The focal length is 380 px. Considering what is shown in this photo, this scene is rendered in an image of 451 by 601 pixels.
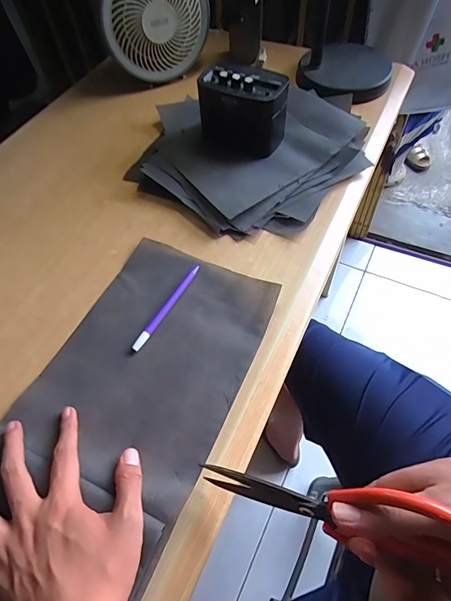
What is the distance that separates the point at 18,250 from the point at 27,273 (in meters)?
0.047

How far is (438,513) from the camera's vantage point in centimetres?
22.8

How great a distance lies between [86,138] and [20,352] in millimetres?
409

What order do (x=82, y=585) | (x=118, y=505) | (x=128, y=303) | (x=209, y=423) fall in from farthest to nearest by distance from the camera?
(x=128, y=303), (x=209, y=423), (x=118, y=505), (x=82, y=585)

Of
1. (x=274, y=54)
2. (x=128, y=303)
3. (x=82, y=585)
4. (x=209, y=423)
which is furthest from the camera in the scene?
(x=274, y=54)

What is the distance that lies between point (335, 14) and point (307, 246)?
79.0cm

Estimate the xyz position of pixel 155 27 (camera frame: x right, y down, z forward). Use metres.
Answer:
(-0.119, -0.466, 0.655)

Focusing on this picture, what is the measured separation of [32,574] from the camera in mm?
279

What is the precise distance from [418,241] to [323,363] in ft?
3.762

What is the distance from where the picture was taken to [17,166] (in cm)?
62.7

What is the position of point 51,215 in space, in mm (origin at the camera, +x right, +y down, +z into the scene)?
(-252, -123, 558)

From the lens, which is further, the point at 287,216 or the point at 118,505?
the point at 287,216

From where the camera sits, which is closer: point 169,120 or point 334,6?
point 169,120

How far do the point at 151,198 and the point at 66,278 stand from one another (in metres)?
0.170

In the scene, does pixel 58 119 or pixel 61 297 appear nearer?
pixel 61 297

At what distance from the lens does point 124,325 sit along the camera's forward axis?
0.456m

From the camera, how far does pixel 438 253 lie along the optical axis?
147.5cm

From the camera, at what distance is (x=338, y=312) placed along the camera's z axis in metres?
1.361

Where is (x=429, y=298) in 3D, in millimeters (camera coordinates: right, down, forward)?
(726, -7, 1369)

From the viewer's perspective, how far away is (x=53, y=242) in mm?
527

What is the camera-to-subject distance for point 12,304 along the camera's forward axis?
477 millimetres

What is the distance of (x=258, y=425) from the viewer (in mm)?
392

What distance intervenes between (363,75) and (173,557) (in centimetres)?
76.9
